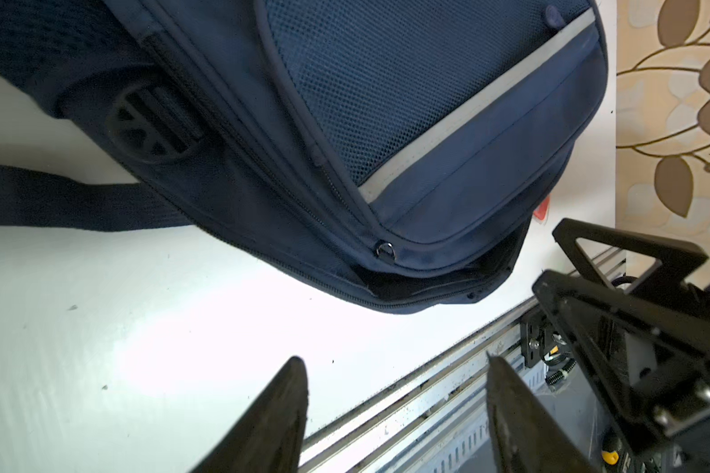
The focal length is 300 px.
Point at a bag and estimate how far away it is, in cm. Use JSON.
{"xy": [344, 96], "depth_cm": 13.4}
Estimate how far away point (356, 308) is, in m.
0.250
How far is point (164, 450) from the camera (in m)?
0.176
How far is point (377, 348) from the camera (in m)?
0.264
